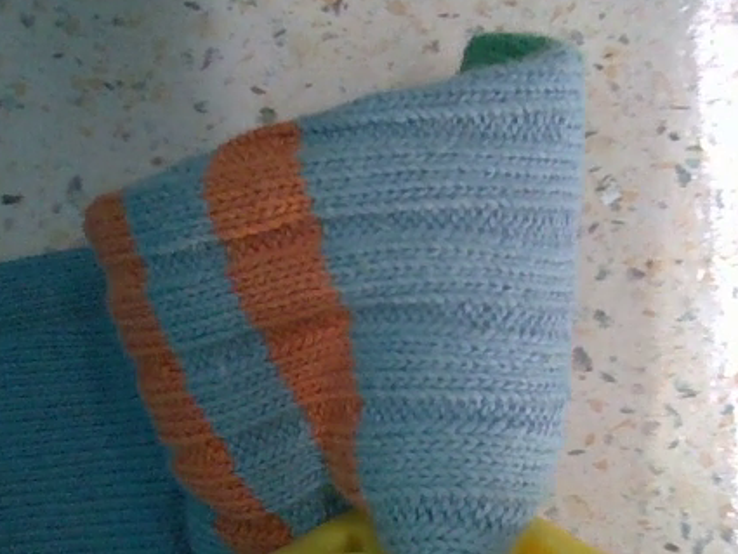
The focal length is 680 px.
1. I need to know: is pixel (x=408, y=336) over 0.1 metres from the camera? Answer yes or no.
no
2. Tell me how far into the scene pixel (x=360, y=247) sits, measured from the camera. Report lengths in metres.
0.075 metres
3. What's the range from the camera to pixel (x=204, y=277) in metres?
0.078 metres
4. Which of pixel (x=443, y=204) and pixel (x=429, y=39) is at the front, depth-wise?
pixel (x=443, y=204)
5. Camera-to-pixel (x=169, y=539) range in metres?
0.110 metres
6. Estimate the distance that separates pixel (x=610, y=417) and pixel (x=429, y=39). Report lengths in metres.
0.075 metres
